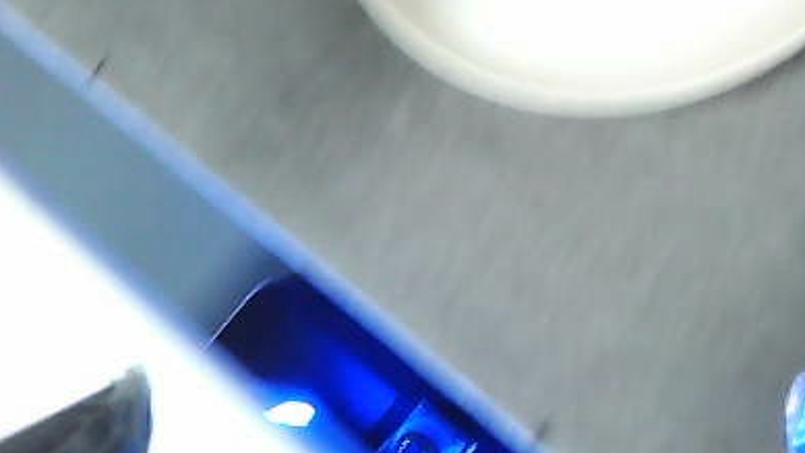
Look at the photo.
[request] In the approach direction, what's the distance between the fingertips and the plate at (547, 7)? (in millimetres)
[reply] ~215 mm
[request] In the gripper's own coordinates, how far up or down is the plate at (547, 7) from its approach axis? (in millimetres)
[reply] Up: 24 mm
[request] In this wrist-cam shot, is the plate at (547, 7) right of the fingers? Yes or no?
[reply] Yes
